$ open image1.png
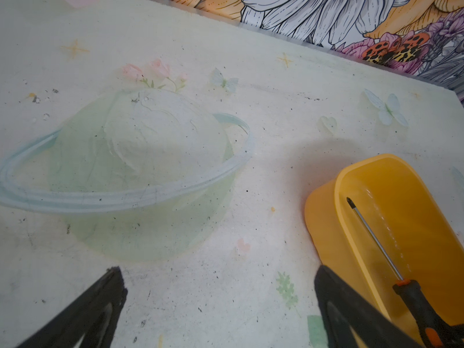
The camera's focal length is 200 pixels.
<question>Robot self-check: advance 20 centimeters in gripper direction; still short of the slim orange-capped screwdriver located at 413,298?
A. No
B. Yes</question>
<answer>A.</answer>
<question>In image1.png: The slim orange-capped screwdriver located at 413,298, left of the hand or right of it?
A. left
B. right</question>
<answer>B.</answer>
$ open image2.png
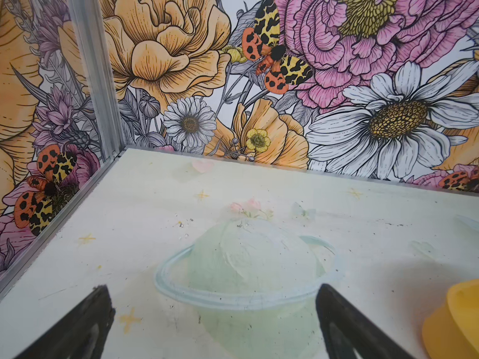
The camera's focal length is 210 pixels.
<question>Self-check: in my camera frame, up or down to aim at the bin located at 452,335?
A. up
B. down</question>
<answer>B.</answer>
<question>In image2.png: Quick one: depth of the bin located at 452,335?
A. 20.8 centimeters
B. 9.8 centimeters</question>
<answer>A.</answer>
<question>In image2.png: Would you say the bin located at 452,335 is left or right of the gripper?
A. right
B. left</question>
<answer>A.</answer>
